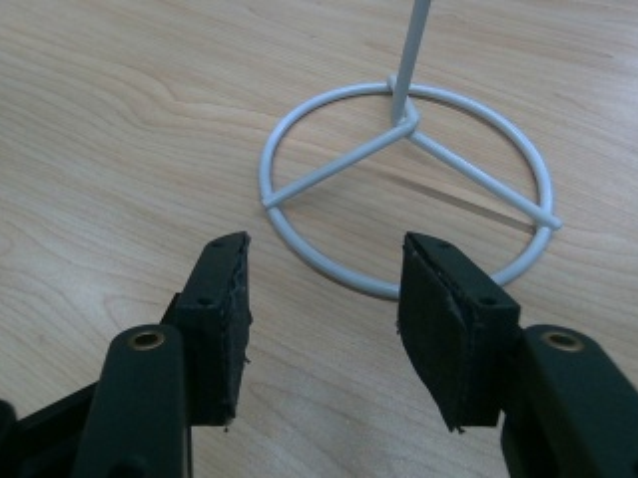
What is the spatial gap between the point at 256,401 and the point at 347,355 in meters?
0.036

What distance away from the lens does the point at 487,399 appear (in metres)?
0.077

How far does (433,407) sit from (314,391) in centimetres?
4.0

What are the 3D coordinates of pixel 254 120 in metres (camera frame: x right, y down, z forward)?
(-0.035, -0.064, 0.230)

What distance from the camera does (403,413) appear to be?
0.479ft

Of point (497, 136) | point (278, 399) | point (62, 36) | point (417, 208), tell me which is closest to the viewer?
point (278, 399)

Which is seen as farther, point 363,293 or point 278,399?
point 363,293

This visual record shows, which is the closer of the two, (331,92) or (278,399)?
(278,399)

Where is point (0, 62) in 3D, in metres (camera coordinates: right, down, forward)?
(-0.198, -0.110, 0.254)

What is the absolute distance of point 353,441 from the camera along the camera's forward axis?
140 millimetres

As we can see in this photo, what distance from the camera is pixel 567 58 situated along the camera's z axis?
10.91 inches

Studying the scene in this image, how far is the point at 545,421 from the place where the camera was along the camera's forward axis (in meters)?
0.060

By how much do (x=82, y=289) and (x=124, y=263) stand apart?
1.9 cm

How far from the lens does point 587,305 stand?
6.86 inches

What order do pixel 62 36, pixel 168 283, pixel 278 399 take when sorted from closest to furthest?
pixel 278 399 < pixel 168 283 < pixel 62 36

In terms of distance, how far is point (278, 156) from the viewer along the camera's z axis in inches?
8.43

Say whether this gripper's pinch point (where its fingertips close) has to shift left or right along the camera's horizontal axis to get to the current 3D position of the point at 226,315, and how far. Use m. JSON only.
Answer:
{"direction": "left", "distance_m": 0.017}

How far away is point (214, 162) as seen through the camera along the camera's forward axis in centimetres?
21.1

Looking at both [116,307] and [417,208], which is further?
[417,208]

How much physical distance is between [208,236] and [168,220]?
0.068 ft

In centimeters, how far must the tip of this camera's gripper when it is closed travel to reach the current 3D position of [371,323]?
6.0

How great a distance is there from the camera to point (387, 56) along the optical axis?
27.2 cm

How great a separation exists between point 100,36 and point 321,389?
0.266 m

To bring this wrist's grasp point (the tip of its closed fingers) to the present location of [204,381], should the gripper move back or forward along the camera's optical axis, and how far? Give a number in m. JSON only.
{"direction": "back", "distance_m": 0.039}

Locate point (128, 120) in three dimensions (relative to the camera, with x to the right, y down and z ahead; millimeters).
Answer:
(-103, -64, 227)

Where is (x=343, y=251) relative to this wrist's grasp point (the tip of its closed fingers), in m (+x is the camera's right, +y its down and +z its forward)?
(0.009, -0.001, 0.070)

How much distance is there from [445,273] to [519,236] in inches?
4.86
